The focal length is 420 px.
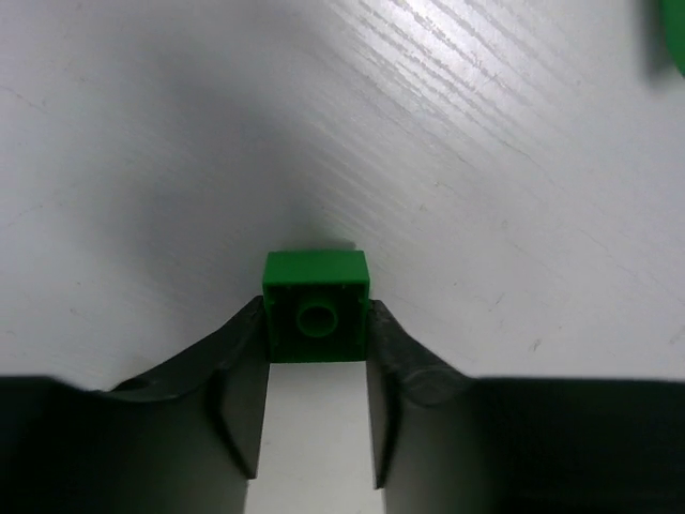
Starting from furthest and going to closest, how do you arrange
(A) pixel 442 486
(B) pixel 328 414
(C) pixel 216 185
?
(B) pixel 328 414
(C) pixel 216 185
(A) pixel 442 486

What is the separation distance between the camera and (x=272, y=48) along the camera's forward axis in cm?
11.2

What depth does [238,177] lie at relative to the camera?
129 mm

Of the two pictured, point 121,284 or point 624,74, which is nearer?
point 624,74

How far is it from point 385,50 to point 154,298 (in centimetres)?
11.0

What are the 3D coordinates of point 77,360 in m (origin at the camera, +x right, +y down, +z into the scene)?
(-0.098, 0.038, 0.158)

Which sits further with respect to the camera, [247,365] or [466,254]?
[466,254]

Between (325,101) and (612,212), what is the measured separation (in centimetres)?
10.7

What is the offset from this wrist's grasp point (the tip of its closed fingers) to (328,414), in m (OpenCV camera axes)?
(0.003, 0.051, 0.034)

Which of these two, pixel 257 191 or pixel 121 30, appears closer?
pixel 121 30

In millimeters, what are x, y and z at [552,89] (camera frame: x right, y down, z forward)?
(65, -51, 123)

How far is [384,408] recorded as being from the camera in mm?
90

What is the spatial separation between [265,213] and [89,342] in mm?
85

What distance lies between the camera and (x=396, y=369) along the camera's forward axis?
0.083 metres

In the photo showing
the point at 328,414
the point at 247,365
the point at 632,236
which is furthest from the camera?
the point at 328,414

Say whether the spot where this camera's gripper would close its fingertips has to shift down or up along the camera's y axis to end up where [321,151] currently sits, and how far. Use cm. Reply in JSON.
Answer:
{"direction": "up", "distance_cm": 5.0}

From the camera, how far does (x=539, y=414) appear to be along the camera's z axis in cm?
3.2

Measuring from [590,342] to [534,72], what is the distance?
0.116 m

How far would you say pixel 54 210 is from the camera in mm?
129

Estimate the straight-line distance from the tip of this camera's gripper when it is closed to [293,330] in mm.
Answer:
17

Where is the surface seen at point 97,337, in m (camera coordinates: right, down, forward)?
(-0.087, 0.028, 0.154)

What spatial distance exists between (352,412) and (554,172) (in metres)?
0.125

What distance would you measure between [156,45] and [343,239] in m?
0.077

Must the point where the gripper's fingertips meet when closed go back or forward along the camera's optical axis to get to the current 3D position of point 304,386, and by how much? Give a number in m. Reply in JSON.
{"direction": "forward", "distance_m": 0.024}

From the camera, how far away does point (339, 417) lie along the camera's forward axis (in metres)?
0.185

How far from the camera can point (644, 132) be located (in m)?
0.132

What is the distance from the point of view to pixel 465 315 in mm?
162
